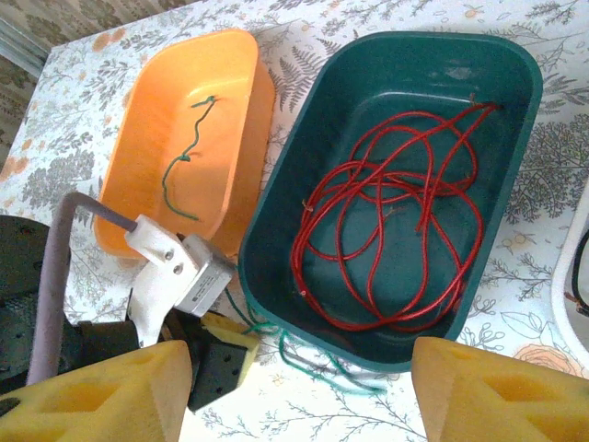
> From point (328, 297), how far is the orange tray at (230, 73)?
Approx. 28.4 cm
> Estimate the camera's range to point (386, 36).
Approx. 28.7 cm
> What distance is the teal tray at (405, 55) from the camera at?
Approx. 29.6 cm
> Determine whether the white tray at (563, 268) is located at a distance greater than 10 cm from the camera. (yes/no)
Yes
